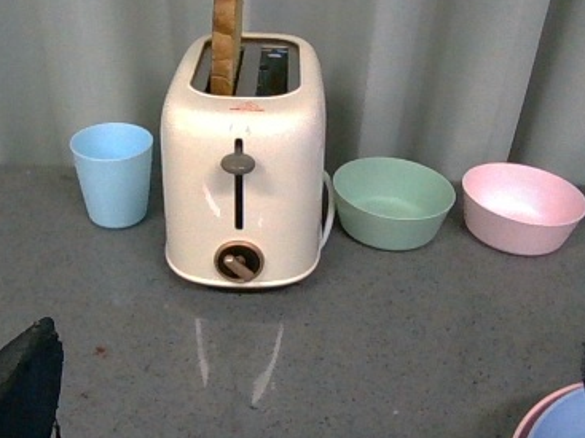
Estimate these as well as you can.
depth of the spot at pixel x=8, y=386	0.079m
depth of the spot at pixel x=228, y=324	0.516m
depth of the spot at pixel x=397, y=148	0.745m
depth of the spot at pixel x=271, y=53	0.613m
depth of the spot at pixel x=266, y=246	0.506m
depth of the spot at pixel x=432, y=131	0.738m
